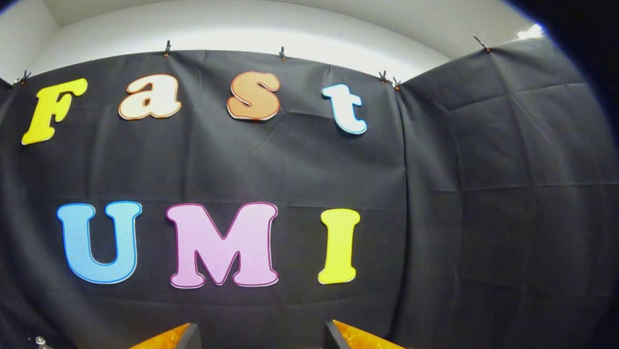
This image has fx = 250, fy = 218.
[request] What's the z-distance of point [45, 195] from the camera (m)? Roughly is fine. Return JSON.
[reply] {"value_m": 0.53}
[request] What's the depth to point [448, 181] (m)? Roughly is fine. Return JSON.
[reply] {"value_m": 0.94}
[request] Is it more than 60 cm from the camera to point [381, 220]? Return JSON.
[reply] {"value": true}
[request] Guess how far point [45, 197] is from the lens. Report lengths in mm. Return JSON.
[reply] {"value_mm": 522}
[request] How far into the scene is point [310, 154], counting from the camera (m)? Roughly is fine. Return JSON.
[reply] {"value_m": 0.94}
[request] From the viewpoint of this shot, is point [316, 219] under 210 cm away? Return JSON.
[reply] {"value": true}
